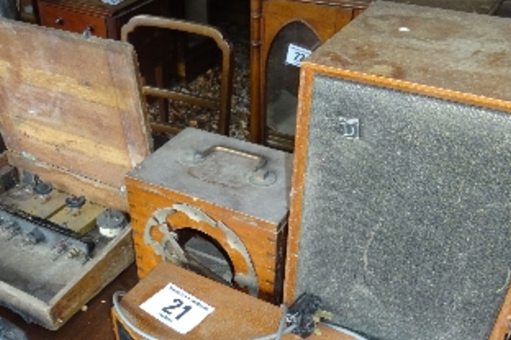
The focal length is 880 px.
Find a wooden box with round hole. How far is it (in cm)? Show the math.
Location: (213, 211)
Edges: (138, 167), (283, 252)
Size in the image = sqrt((283 - 138)^2 + (252 - 167)^2) = 168 px
True size: about 24.7 cm
Depth = focal length * true size / size in the image = 880 * 24.7 / 168 = 129.4 cm
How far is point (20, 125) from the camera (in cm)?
158.4
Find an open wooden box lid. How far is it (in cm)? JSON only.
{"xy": [60, 95], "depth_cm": 146.8}
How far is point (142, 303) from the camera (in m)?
1.219
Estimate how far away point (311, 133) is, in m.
1.060
